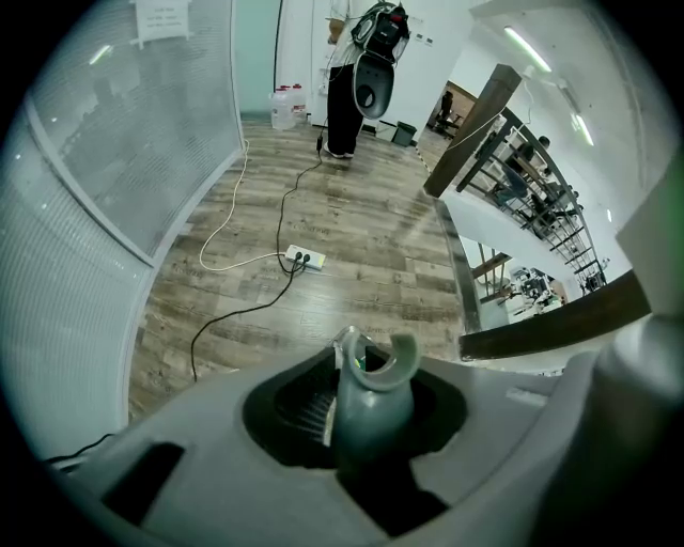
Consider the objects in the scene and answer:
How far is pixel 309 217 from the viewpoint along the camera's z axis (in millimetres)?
1019

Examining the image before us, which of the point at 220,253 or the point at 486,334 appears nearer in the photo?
the point at 486,334

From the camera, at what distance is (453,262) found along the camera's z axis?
1.11 metres

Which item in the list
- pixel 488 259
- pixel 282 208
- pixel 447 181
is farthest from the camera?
pixel 488 259

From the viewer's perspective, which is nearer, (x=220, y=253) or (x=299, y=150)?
(x=220, y=253)

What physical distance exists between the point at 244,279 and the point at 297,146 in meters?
1.53

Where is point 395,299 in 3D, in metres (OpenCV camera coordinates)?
(0.281, 0.162, 0.880)

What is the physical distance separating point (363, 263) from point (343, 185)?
73.8cm

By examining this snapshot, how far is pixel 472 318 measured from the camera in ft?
3.03

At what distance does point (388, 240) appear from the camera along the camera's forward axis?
1060 millimetres

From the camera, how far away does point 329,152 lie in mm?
1443

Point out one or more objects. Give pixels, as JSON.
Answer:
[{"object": "dustpan handle", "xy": [370, 402]}]

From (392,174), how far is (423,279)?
1.17 metres

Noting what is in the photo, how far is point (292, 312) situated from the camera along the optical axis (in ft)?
2.44

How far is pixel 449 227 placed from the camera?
129.8 centimetres

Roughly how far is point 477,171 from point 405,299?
1.52 m

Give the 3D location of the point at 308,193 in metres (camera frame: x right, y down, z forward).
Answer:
(-0.280, -0.575, 1.118)

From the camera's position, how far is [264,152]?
51.44 inches
